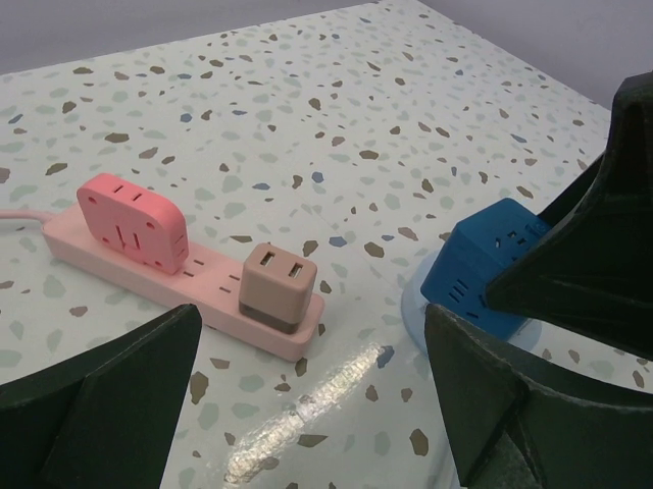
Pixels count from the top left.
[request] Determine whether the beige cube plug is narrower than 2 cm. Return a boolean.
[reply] false
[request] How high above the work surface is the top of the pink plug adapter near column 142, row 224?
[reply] 8.8 cm
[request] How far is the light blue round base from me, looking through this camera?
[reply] 31.3 cm
